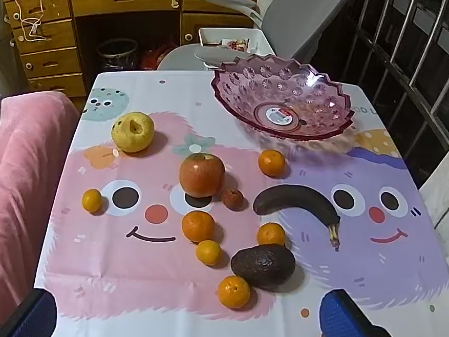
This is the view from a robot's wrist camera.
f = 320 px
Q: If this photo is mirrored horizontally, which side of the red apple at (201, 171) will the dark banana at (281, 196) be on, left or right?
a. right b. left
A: b
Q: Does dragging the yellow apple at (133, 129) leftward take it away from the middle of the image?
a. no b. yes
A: b
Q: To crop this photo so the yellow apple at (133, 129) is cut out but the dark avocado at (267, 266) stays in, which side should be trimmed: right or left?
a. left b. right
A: a
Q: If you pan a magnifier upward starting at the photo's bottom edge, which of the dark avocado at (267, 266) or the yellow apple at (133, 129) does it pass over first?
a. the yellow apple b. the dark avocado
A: b
